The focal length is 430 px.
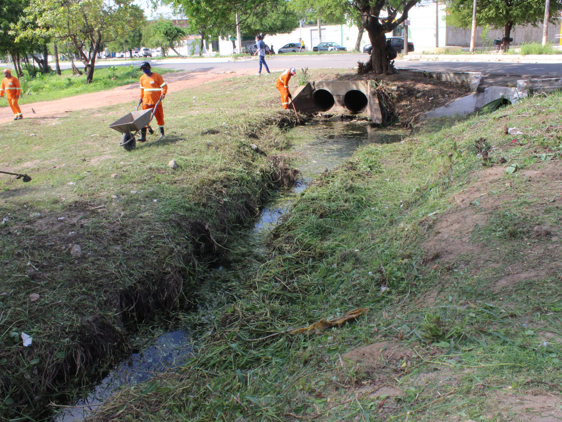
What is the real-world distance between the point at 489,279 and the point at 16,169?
7313 millimetres

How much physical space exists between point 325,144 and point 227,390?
26.9 feet

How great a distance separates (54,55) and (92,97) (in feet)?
83.9

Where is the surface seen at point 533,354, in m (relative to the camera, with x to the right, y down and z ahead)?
(1.51, 0.86, 2.58)

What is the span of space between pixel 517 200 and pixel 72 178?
6.10m

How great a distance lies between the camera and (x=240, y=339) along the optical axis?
3.79 meters

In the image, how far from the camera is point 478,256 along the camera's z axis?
3887 millimetres

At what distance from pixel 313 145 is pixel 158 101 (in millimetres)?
3873

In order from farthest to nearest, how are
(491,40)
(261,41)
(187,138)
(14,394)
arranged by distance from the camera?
(491,40) > (261,41) > (187,138) > (14,394)

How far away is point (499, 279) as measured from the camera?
3.48 m

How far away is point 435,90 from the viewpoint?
11503 millimetres

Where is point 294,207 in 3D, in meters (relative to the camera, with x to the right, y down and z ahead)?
(0.20, -0.05, 6.43)

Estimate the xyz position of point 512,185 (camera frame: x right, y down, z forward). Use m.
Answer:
(2.65, -0.30, 4.95)

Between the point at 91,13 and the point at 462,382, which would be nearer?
the point at 462,382

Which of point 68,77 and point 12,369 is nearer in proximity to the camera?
point 12,369

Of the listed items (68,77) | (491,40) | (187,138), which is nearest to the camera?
(187,138)

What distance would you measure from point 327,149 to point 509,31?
2275 cm

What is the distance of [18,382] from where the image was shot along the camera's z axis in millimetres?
3313

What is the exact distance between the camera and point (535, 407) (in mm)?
2181

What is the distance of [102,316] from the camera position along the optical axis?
3.94m

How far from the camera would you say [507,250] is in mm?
3826

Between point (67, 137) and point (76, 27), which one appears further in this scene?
point (76, 27)

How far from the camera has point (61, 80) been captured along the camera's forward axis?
943 inches
